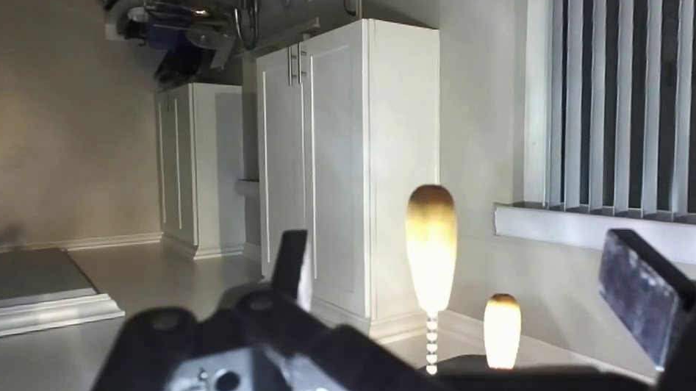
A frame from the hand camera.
Checking: how far is the point at (180, 56) from my camera right now, in metres? Answer in JSON. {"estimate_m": 3.36}
Give me the range from the camera to the point at (398, 242). In metres, please. Answer in JSON. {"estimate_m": 2.01}
Compute the depth of the point at (573, 67) in camera coordinates. In metres, please. Answer in JSON. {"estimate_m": 1.55}
Please report the distance between the lens and the point at (605, 151). In metres, please. Answer in JSON. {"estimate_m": 1.50}
Is the point at (280, 220) nearer the camera than the point at (622, 377) is? Answer in JSON. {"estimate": false}
Tell me the distance between the camera and the point at (314, 199). In metres, please. Answer in JSON. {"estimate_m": 2.28}
Give me the direct distance from the point at (314, 199) to the point at (605, 151). In metres, please. Answer in JSON. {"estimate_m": 1.17}
